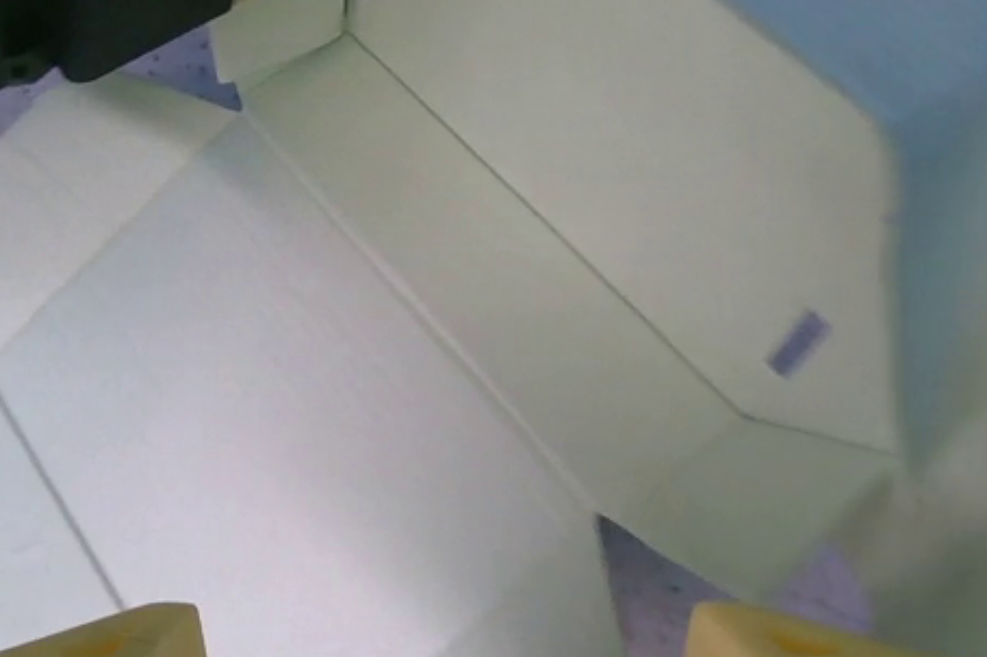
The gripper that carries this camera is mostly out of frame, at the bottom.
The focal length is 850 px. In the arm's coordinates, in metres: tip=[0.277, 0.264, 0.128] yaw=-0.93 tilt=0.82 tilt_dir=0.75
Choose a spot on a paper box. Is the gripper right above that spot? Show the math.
Paper box: pixel (536, 256)
Spot straight below the gripper: (497, 642)
Offset right in the image ≈ 0.013 m
Offset up in the image ≈ 0.090 m
Image right, in the arm's axes = (cos(yaw), sin(yaw)) = (cos(-0.93), sin(-0.93)) = (0.598, -0.802)
Image up, in the arm's axes = (-sin(yaw), cos(yaw)) = (0.802, 0.598)
Move = offset right · image right + offset up · image up = 0.013 · (0.598, -0.802) + 0.090 · (0.802, 0.598) = (0.080, 0.043) m
Goal = tip + move = (0.277, 0.264) + (0.080, 0.043) = (0.357, 0.307) m
Length of the move = √(0.080² + 0.043²) = 0.091 m
Lined up (within 0.02 m)? 0.091 ≥ 0.02, so no
